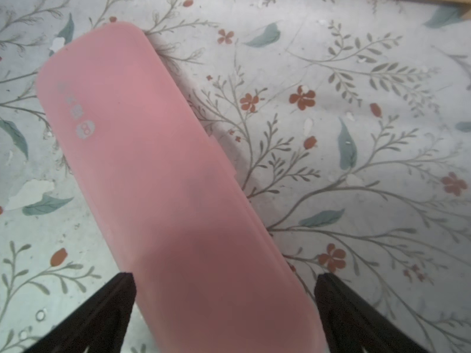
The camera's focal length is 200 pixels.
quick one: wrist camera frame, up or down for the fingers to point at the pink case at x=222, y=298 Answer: down
